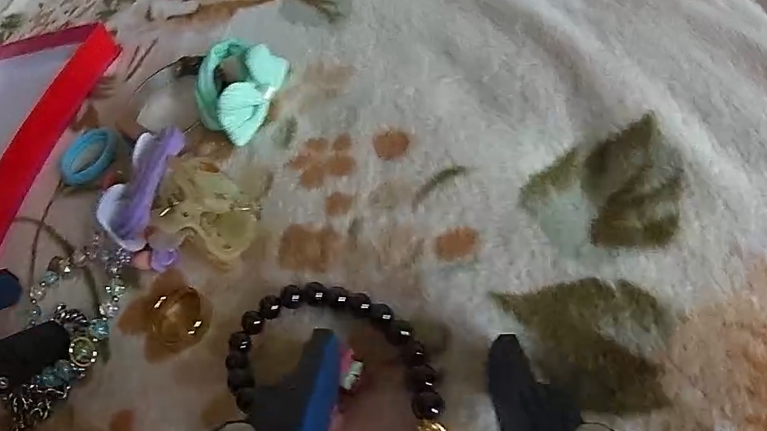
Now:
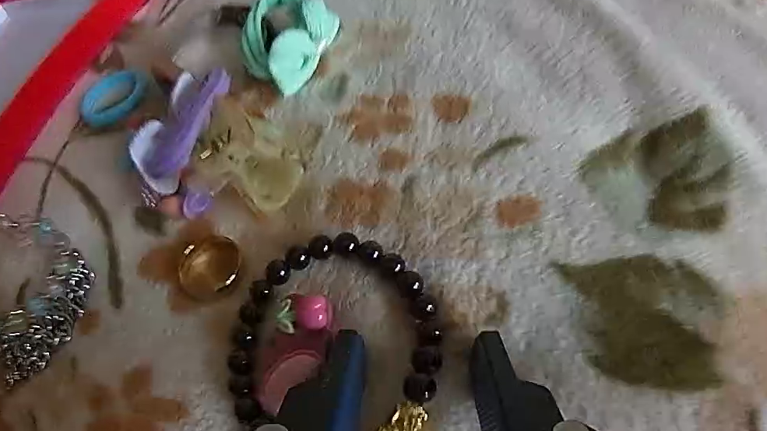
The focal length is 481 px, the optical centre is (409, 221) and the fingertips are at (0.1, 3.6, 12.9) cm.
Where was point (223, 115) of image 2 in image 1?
[173, 175]
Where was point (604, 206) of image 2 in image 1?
[545, 231]
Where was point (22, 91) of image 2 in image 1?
[9, 150]
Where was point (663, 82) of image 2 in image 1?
[608, 92]
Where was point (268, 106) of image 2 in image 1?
[224, 158]
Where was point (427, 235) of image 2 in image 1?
[370, 276]
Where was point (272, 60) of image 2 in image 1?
[220, 114]
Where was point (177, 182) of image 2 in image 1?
[143, 239]
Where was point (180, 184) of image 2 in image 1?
[146, 241]
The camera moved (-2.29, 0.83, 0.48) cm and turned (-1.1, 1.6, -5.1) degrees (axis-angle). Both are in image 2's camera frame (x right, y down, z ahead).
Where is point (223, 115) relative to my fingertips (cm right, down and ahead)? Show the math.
Same point in image 1: (173, 175)
Lens distortion: too large to triangulate
Estimated depth ≈ 14.4 cm
Right of the camera ≈ -6.0 cm
Down from the camera ≈ -3.4 cm
From the fingertips = (right, down, depth) − fingertips = (-6.0, -3.4, 14.4) − (0.1, 3.6, 12.9) = (-6.1, -7.0, 1.5) cm
If I closed now, would that point be between the fingertips? no
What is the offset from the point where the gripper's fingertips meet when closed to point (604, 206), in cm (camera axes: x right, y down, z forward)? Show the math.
Same point in image 1: (545, 231)
Lens distortion: too large to triangulate
Estimated depth ≈ 13.8 cm
Right of the camera ≈ 5.9 cm
Down from the camera ≈ -0.5 cm
From the fingertips = (right, down, depth) − fingertips = (5.9, -0.5, 13.8) − (0.1, 3.6, 12.9) = (5.8, -4.1, 0.9) cm
If I closed now, would that point be between the fingertips? no
